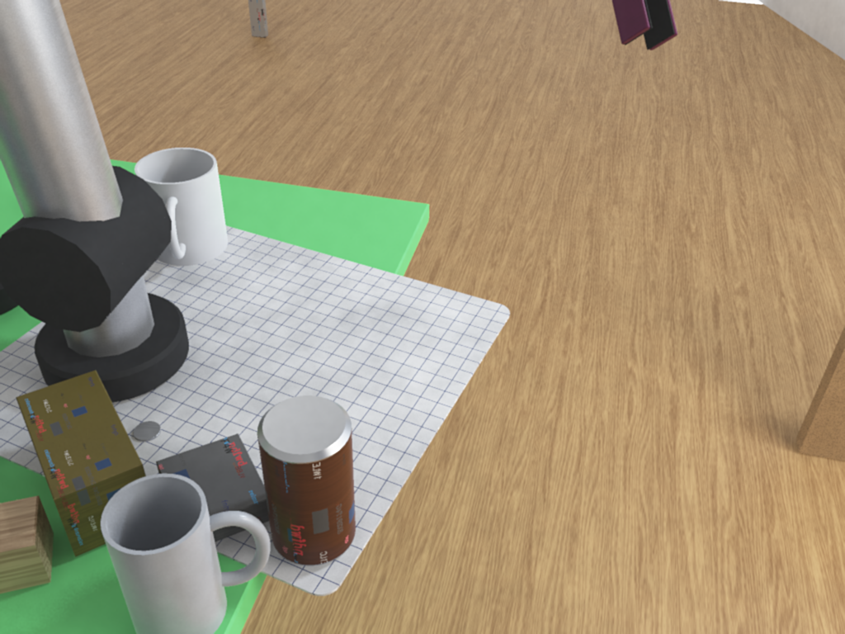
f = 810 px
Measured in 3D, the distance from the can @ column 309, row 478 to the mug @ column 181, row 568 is 9.8 centimetres.
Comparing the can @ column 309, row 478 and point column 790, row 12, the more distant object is point column 790, row 12.
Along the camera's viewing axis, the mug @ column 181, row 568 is 51.9 centimetres out.
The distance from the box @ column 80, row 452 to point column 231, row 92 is 298.3 centimetres.
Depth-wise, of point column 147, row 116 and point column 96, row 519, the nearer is point column 96, row 519.
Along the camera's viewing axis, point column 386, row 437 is 73.1 centimetres out.
